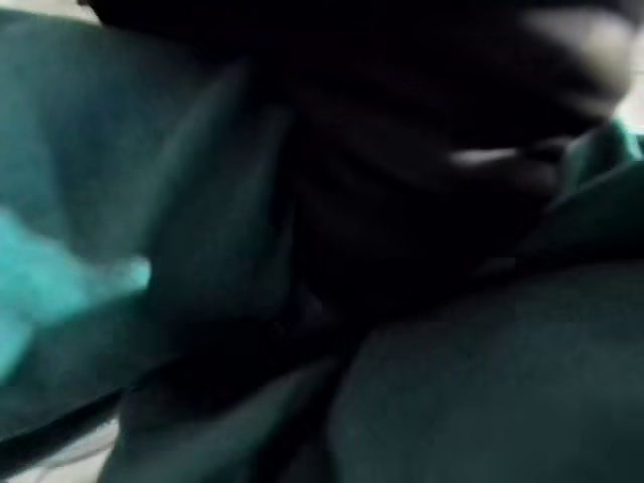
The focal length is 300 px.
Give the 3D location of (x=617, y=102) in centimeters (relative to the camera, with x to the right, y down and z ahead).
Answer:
(5.5, -2.8, 5.7)

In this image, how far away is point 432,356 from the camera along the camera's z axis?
0.06m

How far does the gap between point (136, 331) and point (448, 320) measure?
7.6cm

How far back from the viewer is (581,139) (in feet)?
0.30

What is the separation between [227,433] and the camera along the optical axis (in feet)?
0.21

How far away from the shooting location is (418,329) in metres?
0.07

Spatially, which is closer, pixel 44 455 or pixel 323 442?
pixel 323 442

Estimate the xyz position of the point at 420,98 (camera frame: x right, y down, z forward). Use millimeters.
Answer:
(17, -29, 58)

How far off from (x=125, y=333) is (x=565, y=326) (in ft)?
0.32

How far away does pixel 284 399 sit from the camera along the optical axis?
0.07 meters

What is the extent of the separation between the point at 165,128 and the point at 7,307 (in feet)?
0.17

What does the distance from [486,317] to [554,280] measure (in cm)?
1.8

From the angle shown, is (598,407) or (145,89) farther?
(145,89)

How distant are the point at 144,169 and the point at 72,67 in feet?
0.09

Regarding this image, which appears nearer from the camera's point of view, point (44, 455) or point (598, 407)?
point (598, 407)

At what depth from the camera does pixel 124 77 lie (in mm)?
70

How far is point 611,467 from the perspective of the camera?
41 millimetres

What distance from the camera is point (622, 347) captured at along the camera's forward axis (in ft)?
0.19

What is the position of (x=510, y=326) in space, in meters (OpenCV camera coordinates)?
(0.035, 0.014, 0.058)

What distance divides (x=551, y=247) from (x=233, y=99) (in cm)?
7.9

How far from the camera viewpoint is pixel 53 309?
0.07 m
